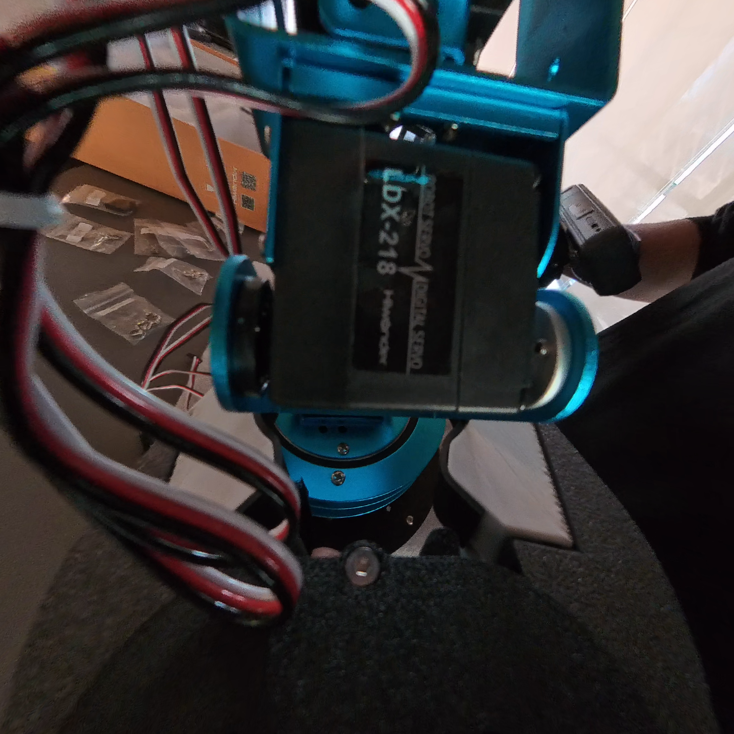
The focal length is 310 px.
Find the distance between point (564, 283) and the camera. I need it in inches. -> approx. 90.0 inches
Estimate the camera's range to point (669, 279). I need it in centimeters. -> approx. 33.5 centimeters
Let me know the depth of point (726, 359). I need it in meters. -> approx. 0.217 meters
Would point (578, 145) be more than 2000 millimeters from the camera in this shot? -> yes
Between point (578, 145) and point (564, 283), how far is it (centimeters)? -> approx. 159.7 centimeters
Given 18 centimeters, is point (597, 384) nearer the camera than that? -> no
